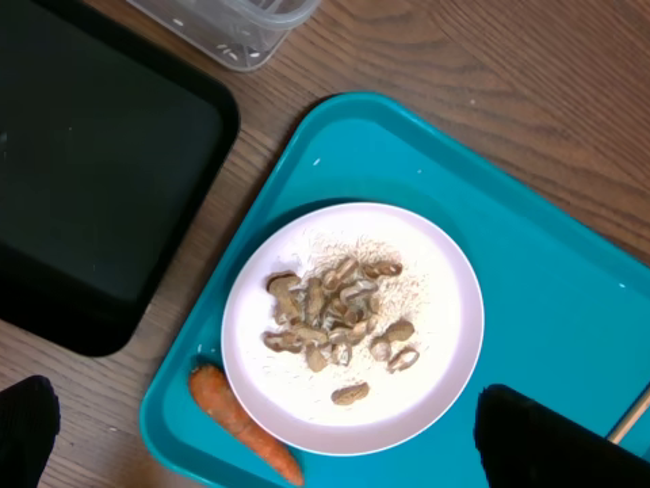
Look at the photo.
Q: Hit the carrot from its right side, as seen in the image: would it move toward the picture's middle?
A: no
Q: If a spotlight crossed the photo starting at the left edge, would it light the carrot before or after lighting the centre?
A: before
